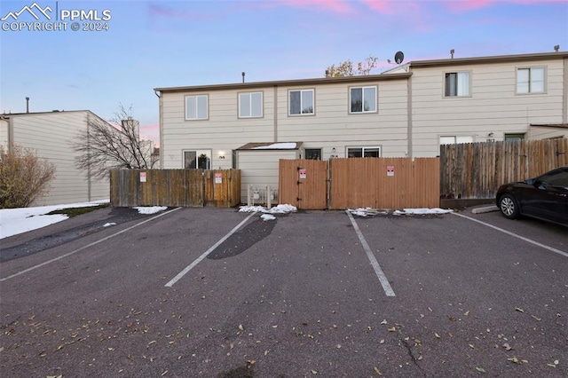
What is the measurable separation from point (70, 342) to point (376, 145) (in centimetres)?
1223

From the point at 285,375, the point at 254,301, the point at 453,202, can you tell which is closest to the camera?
the point at 285,375

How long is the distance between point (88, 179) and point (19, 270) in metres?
19.0

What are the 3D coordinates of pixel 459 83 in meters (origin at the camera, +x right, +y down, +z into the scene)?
(7.64, -4.59, 12.11)

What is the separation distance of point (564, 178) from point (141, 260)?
9.34 metres

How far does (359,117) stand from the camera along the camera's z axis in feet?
41.8

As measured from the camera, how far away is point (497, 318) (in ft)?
9.88

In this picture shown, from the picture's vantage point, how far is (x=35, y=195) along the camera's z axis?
14.0m

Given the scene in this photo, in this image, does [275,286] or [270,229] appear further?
[270,229]

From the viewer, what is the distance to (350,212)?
9.34 meters

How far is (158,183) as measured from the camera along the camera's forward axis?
36.4 feet

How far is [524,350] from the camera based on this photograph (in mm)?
2496

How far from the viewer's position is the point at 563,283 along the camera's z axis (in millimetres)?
3857

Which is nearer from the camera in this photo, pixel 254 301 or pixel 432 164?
pixel 254 301

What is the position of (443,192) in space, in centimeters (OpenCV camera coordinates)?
(567, 14, 989)

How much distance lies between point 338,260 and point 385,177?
580cm

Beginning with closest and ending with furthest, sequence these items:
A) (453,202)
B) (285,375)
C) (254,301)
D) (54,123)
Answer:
(285,375) → (254,301) → (453,202) → (54,123)

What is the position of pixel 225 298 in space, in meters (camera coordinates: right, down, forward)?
(-0.77, 1.45, 3.68)

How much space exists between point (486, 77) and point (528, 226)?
808 centimetres

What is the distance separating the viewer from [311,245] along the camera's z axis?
19.4 ft

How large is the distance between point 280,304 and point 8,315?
350 cm

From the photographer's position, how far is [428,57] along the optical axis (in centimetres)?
1322

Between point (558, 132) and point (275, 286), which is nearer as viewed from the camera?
point (275, 286)
